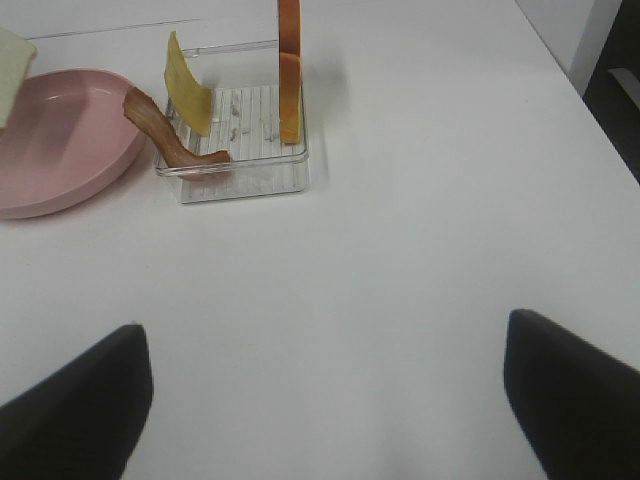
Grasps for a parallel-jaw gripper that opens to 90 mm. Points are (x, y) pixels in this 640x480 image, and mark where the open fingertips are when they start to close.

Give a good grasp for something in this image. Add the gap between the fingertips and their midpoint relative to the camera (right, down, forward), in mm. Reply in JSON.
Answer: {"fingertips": [[216, 200], [239, 144]], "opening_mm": 75, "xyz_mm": [-87, -47, 473]}

